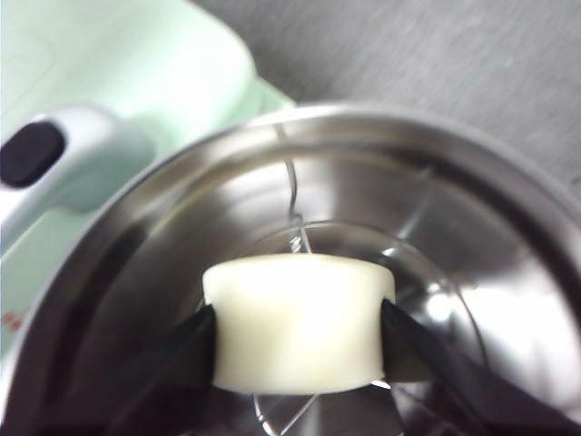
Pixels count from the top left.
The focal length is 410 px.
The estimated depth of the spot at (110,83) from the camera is 16.3 centimeters.
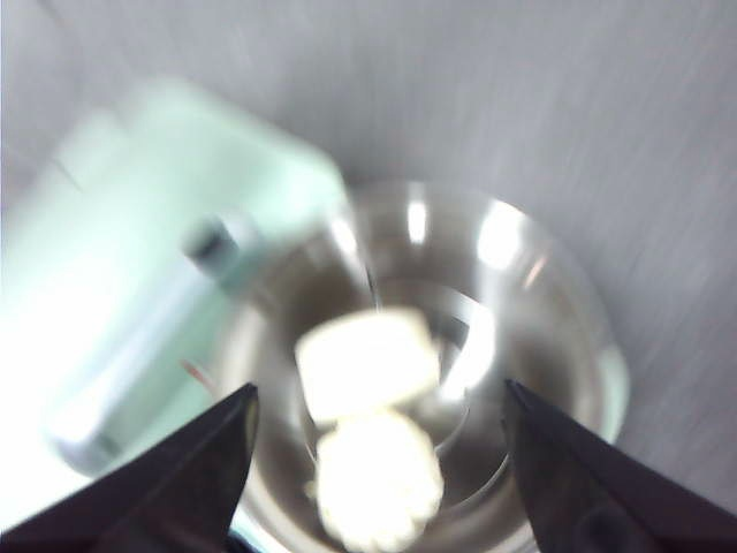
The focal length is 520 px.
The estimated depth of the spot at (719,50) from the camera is 42.7 centimeters.
